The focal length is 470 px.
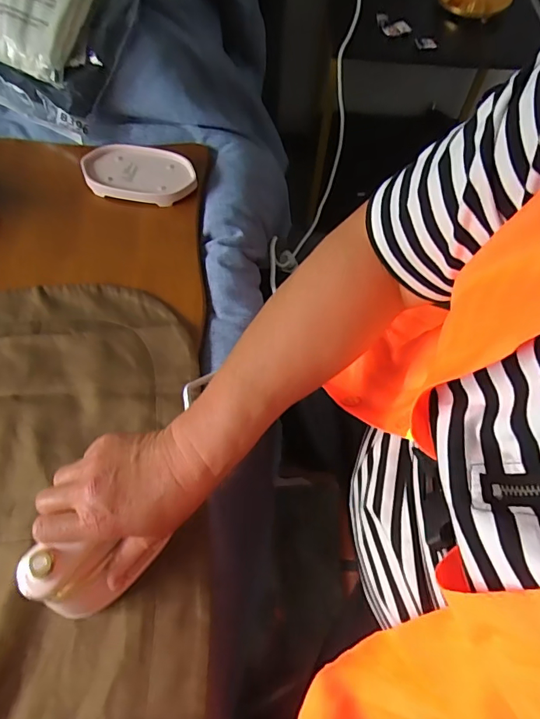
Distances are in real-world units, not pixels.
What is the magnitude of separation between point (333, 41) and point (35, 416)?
47.68 inches

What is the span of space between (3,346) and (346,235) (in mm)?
418

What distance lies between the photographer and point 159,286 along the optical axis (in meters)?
0.59

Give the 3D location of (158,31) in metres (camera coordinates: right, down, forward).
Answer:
(-0.172, -0.504, 0.717)

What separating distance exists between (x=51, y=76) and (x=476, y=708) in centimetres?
85.0

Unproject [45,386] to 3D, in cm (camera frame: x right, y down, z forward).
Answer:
(-24.8, 2.9, 51.7)

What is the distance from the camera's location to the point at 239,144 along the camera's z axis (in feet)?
2.44

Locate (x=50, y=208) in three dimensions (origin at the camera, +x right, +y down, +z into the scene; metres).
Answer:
(-0.316, -0.217, 0.671)

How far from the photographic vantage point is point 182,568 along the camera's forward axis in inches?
17.21

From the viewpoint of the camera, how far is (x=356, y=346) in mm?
359

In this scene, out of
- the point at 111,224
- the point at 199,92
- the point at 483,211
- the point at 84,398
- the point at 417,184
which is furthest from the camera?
the point at 199,92

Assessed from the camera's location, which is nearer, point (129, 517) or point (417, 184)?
point (417, 184)

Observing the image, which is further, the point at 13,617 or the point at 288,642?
the point at 288,642

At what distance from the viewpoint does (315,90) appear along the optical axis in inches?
52.30

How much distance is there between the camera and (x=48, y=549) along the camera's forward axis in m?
0.34

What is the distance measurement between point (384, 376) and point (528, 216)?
23.0cm

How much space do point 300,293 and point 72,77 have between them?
590 millimetres

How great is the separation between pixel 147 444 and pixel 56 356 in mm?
237

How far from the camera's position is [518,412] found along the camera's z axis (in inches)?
8.56

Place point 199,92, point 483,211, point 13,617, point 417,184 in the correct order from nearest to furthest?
point 483,211
point 417,184
point 13,617
point 199,92

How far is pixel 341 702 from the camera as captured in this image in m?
0.36

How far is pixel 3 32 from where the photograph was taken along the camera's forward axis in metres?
0.66

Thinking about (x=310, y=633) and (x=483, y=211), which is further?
(x=310, y=633)
